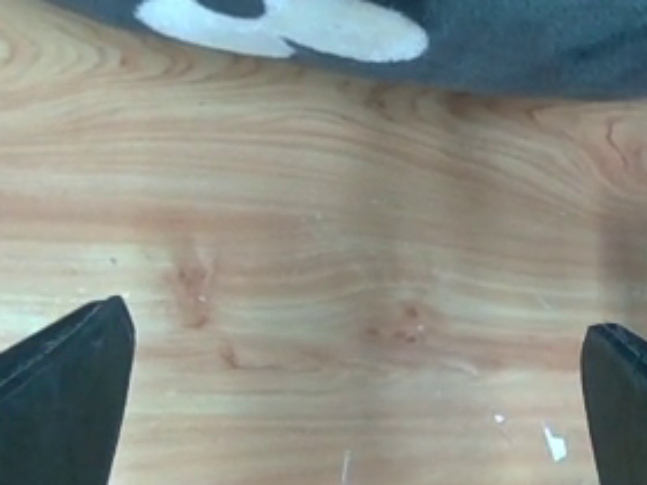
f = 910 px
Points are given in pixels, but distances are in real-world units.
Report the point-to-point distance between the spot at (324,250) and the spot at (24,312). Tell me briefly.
I'd say 12.2cm.

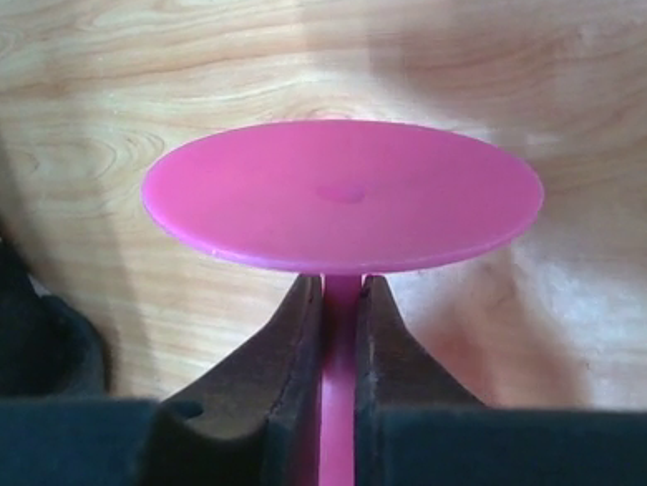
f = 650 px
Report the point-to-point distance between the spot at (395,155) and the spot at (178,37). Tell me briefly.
I'd say 11.0cm.

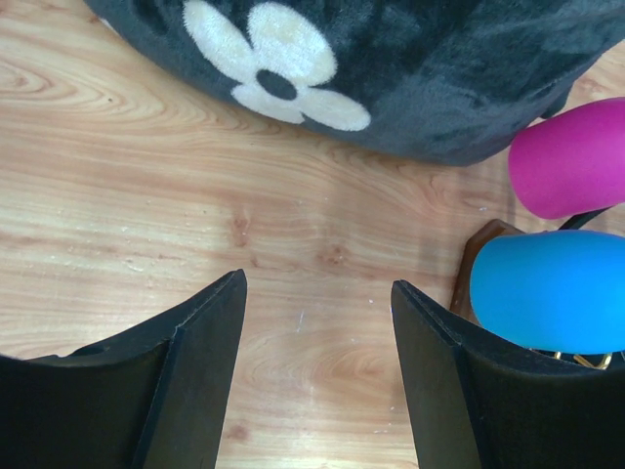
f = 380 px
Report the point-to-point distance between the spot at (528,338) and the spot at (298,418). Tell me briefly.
I'd say 20.1cm.

